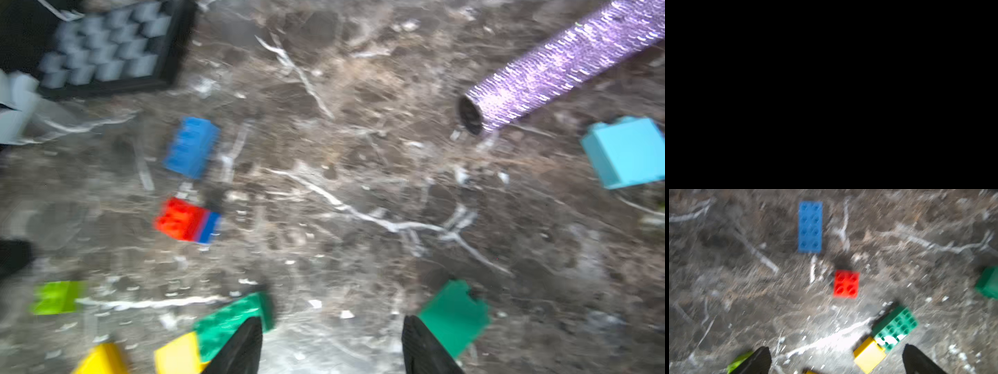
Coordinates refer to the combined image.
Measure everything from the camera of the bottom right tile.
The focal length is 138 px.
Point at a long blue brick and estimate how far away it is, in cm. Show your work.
Position in the image: (810, 226)
Edge pixels: (798, 227), (822, 227)
Size in the image = 822 − 798 = 24 px
Actual size ≈ 3.3 cm
Depth = focal length × actual size ÷ size in the image = 138 × 3.3 ÷ 24 = 19.0 cm
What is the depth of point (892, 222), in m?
0.220
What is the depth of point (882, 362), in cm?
23.0
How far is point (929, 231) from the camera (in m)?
0.224
